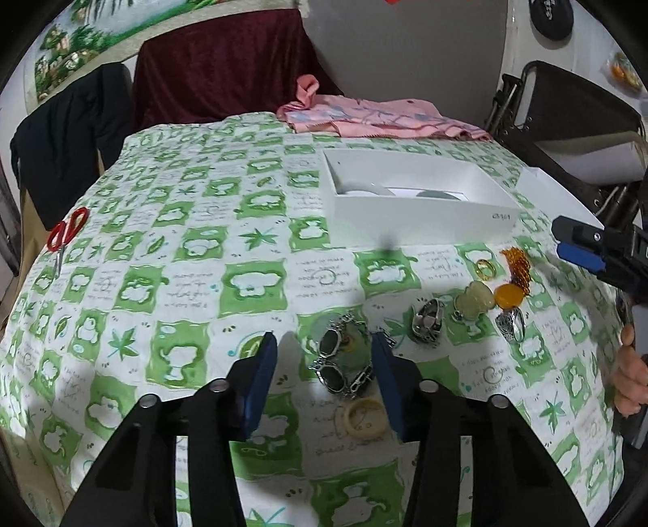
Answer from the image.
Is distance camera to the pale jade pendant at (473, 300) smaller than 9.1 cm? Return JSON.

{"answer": false}

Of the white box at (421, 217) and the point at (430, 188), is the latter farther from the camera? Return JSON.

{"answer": true}

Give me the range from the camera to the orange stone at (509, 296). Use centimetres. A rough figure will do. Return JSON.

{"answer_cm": 15}

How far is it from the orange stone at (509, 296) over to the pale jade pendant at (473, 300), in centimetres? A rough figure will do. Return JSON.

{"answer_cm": 3}

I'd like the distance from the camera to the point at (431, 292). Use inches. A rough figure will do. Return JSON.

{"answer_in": 6}

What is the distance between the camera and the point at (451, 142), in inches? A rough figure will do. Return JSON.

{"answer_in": 17}

